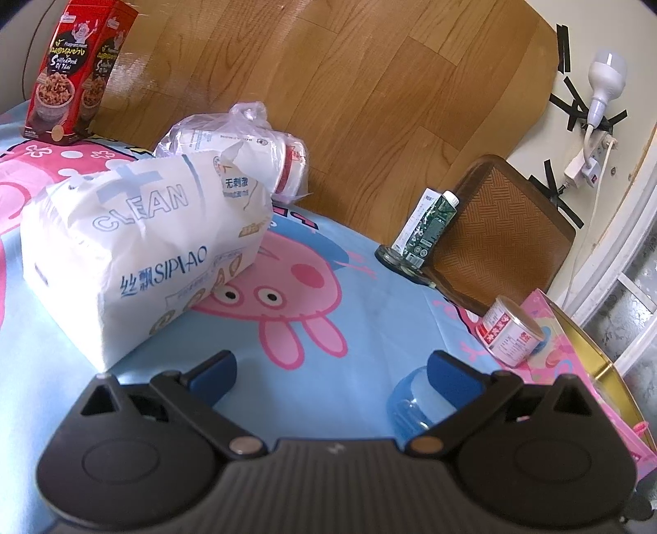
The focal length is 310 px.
- camera-to-pixel 539,483 distance: 4.1 centimetres
- camera-to-cartoon-pig cloth seen at 329,329 distance: 22.5 centimetres
- camera-to-green carton seen at 431,226 distance: 45.8 centimetres
- camera-to-white tissue pack seen at 140,247 distance: 10.3 centimetres
- camera-to-pixel 121,166 distance: 10.3 centimetres
- camera-to-pixel 152,82 distance: 34.8 centimetres
- 3D distance between the green carton seen at 431,226 and the cartoon-pig cloth seen at 329,329: 30.5 centimetres
- viewer distance to pixel 199,203: 13.6 centimetres
